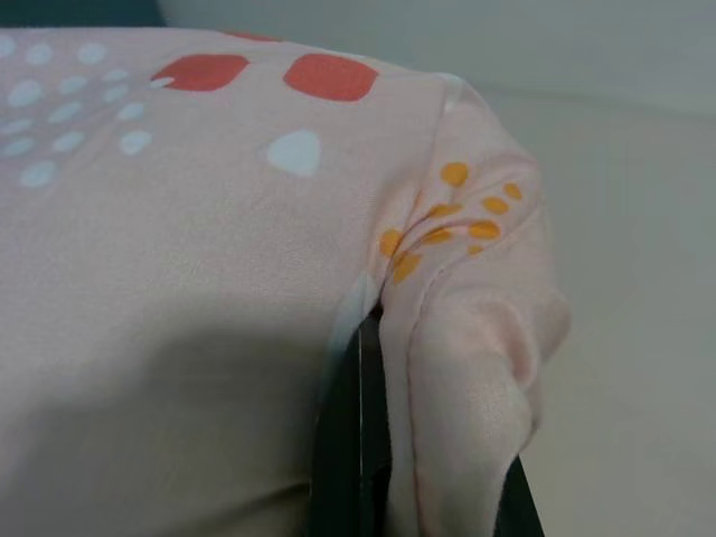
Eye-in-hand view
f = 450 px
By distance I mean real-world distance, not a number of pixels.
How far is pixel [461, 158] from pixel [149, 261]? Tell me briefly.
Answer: distance from pixel [461, 158] to pixel [149, 261] is roughly 0.080m
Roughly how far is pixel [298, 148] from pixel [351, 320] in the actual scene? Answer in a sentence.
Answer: In the real scene, pixel [298, 148] and pixel [351, 320] are separated by 0.042m, point to point.
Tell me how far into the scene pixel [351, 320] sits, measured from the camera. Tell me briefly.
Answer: The distance from the camera to pixel [351, 320] is 0.090m.
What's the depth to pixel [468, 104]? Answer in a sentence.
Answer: The distance between the camera and pixel [468, 104] comes out to 0.135m.
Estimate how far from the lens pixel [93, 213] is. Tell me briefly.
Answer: The depth at pixel [93, 213] is 0.089m.
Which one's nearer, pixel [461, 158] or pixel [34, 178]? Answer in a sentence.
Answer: Between pixel [461, 158] and pixel [34, 178], the one closer to the camera is pixel [34, 178].
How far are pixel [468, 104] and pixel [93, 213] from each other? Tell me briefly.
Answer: Measured point to point, pixel [468, 104] and pixel [93, 213] are 0.104m apart.
